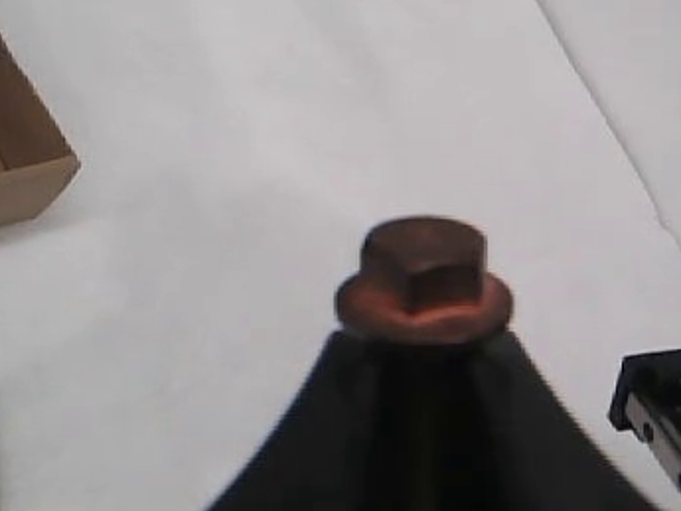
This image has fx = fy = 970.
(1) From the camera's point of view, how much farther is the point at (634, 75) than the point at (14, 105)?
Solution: approx. 32.9cm
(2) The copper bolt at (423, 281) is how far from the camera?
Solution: approx. 10.1cm
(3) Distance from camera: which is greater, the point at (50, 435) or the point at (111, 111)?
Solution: the point at (111, 111)
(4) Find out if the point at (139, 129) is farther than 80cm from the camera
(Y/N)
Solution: N
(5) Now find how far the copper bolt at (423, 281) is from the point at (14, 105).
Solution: approx. 35.8cm
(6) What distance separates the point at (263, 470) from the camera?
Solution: approx. 8.7cm
